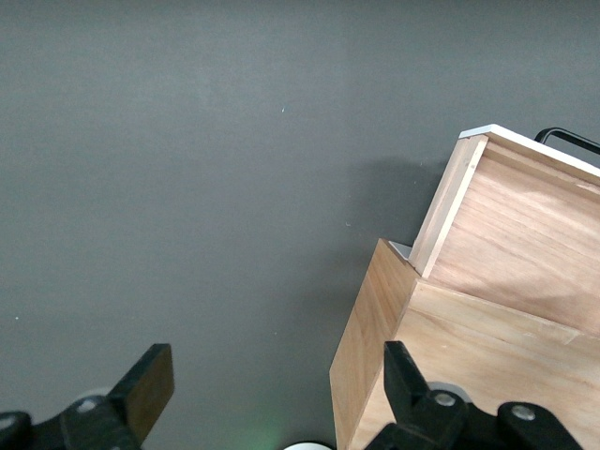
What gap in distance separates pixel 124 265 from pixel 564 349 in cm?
63.2

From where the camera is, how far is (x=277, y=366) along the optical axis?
648mm

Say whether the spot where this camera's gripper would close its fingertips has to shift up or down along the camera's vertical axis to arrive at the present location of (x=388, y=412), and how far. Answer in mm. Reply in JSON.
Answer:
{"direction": "down", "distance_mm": 152}

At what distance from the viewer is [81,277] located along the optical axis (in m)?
0.62

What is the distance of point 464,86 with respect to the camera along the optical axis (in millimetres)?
543

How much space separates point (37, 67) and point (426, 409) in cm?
68.6

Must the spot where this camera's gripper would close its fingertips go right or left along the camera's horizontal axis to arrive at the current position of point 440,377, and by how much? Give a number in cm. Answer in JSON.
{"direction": "right", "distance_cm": 16.5}

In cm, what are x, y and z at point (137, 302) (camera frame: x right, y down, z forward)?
(-28.6, 12.7, 62.5)

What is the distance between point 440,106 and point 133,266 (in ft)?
1.83

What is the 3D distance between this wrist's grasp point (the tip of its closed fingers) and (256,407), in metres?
0.57

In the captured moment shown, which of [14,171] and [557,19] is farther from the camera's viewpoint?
[14,171]

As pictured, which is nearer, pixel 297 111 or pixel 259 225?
pixel 297 111

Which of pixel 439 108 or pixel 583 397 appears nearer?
pixel 583 397

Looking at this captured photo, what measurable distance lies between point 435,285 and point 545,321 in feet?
0.42

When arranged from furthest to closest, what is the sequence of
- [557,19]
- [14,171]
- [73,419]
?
[14,171]
[557,19]
[73,419]

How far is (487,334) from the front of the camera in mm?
395

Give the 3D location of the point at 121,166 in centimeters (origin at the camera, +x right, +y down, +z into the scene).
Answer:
(-28.9, -10.0, 57.5)

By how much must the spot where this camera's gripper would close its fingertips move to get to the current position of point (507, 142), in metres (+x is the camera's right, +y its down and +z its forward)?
(0.234, -0.156, 0.230)

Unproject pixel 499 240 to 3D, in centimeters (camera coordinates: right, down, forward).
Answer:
(25.5, 1.5, 47.0)

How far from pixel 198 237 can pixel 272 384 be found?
0.979 ft

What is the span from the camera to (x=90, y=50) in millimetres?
538

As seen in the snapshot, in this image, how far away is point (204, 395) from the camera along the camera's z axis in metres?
0.66

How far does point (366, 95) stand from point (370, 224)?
0.20 meters

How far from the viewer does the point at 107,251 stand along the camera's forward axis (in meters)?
0.61

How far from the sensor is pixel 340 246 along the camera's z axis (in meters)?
0.60

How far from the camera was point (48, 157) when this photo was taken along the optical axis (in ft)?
1.88

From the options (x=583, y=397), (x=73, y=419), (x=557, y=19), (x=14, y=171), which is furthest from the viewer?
(x=14, y=171)
